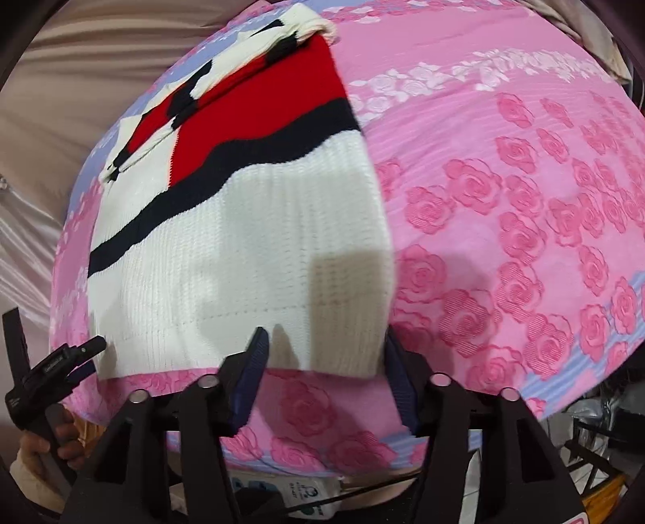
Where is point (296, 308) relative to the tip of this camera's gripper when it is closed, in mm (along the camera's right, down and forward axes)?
(-17, -16, 7)

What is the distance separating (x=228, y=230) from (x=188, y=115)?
0.729 ft

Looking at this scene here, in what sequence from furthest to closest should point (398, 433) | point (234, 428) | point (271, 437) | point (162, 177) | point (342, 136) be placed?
point (162, 177), point (342, 136), point (271, 437), point (398, 433), point (234, 428)

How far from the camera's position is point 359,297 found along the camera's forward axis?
12.4cm

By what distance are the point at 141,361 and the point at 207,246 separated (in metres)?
0.13

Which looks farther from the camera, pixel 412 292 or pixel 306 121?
pixel 306 121

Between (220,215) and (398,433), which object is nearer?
(398,433)

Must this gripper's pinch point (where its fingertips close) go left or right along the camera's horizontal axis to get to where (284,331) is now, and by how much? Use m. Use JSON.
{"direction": "left", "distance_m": 0.024}

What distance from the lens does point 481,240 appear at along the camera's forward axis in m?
0.12

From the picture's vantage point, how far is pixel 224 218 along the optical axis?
173mm

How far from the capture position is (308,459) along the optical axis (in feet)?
0.37

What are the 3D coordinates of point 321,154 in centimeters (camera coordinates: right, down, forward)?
(-0.2, -7.9, 15.5)

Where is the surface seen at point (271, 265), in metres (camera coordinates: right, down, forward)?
(-0.032, -0.004, 0.148)

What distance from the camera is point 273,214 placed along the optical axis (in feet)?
0.51

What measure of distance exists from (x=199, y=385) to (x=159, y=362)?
0.472ft

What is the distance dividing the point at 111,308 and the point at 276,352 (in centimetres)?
23.4

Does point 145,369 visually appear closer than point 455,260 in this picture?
No

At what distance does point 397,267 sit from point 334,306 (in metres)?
0.04

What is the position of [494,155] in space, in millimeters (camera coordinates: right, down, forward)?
(114, -78, 126)

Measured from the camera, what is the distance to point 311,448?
0.374ft

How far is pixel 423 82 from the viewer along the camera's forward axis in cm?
15.9

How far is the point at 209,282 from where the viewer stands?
165mm

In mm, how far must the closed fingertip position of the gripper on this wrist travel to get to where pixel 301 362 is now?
19

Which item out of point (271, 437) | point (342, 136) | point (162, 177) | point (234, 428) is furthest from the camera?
point (162, 177)

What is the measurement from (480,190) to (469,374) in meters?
0.11

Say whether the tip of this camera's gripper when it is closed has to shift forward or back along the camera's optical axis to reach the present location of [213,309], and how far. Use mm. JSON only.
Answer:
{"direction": "forward", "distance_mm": 29}

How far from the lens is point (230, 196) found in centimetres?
17.5
